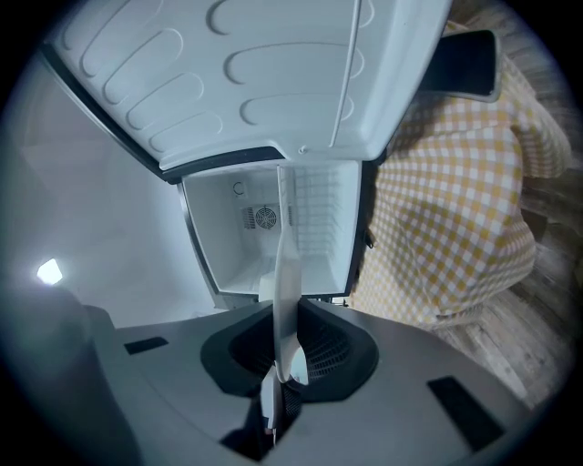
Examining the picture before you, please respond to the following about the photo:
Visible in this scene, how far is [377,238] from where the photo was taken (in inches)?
11.22

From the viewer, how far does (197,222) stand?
334mm

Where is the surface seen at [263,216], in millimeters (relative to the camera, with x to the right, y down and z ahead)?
(-106, -65, 517)

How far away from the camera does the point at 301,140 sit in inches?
6.43

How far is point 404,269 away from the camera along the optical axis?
19.6 cm

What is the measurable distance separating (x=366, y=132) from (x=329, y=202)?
1.105 feet

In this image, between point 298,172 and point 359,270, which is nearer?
point 359,270

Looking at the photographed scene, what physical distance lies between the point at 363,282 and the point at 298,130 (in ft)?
1.275

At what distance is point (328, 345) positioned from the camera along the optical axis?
68 millimetres

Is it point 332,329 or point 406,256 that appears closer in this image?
point 332,329

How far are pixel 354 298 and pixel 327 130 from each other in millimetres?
460

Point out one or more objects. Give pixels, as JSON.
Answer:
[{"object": "plate", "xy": [284, 291]}]

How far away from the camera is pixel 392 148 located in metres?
0.193

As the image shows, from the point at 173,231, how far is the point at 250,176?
1.578m

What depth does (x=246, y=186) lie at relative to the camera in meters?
0.479

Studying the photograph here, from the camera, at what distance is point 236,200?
19.79 inches

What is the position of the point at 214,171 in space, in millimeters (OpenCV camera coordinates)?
(-175, -141, 276)

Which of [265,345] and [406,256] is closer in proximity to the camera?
[265,345]
